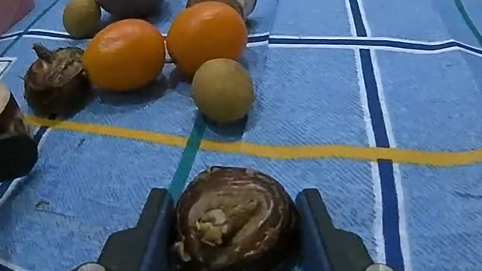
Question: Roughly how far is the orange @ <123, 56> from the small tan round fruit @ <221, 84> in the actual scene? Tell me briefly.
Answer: The distance is about 5.0 cm.

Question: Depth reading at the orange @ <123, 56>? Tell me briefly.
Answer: 17.2 cm or so.

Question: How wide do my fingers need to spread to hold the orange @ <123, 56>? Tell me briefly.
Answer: Approximately 4.0 cm.

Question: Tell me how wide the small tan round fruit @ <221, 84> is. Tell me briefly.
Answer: I'd estimate 2.5 cm.

